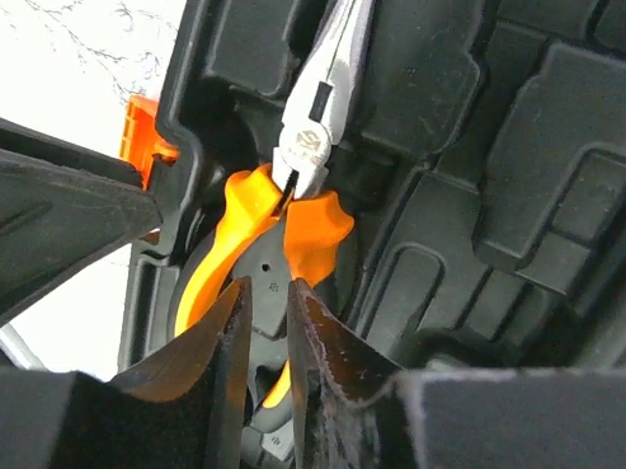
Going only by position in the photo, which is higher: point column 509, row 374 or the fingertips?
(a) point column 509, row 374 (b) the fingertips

(b) the fingertips

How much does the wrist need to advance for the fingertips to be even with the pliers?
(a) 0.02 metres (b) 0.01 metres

(a) 0.02 metres

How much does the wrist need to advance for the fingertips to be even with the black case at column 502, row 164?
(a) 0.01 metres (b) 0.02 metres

(a) 0.01 metres

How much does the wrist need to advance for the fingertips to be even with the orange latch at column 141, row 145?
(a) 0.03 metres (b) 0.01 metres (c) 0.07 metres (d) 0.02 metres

(c) 0.07 metres

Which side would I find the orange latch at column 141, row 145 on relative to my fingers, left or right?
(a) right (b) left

(b) left

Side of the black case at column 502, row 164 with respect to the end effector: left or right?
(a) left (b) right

(b) right

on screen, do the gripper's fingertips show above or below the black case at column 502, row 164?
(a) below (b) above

(a) below

